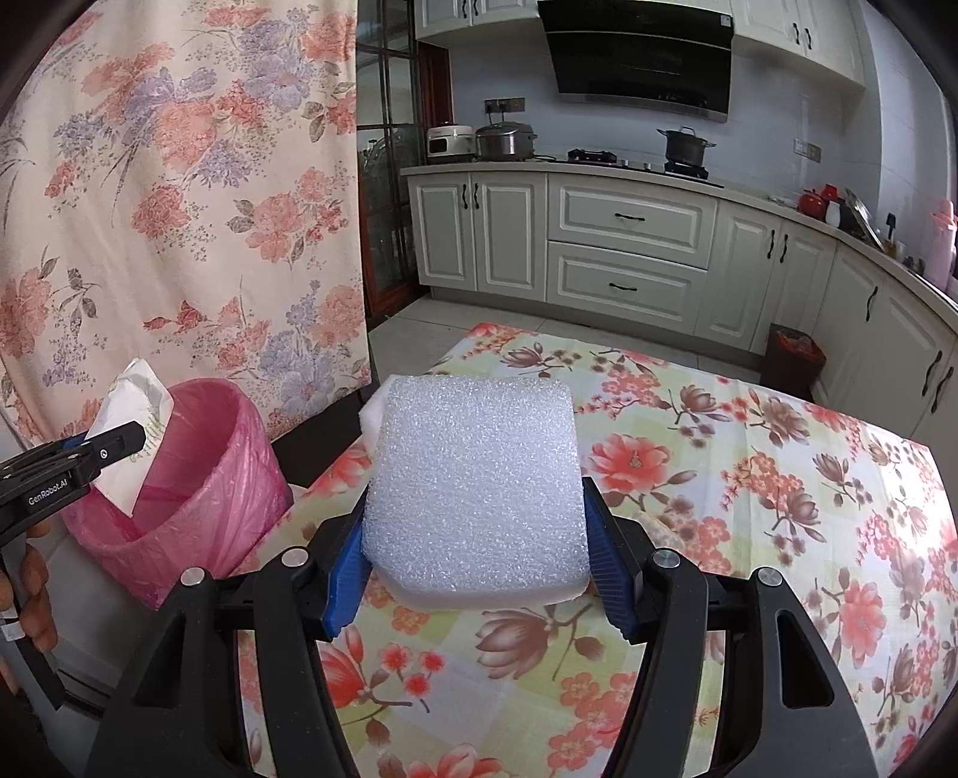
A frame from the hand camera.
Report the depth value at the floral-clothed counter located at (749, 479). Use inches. Roughly 10.9 inches
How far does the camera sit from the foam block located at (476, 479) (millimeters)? Roughly 97 millimeters
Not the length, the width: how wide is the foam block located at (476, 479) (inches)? Roughly 2.3 inches
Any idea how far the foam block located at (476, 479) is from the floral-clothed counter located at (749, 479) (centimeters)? Roughly 31.9 centimeters
